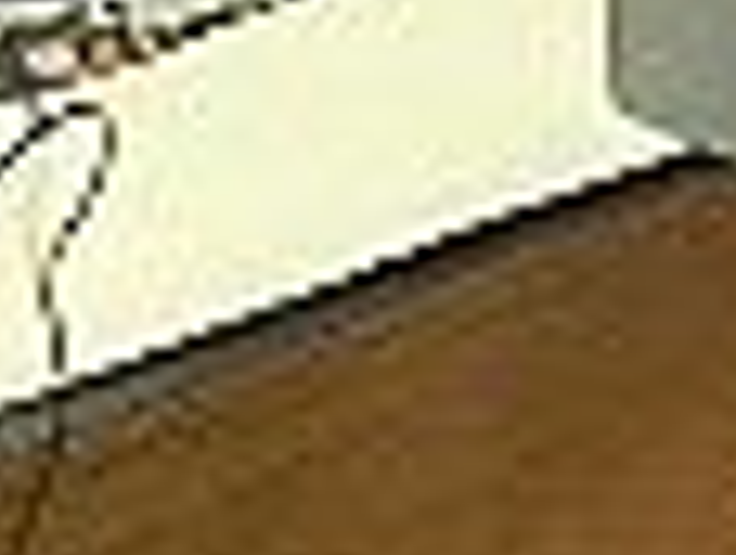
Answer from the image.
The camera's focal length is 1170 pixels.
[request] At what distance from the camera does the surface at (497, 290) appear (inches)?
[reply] 44.8 inches.
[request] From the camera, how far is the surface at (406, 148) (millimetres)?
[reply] 1034 millimetres.
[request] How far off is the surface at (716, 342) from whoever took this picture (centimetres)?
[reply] 135.0 centimetres.
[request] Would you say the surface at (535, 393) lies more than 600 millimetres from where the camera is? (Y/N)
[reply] Y.
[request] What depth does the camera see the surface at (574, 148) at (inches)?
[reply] 45.3 inches.
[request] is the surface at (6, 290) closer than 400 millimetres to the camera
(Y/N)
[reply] N.
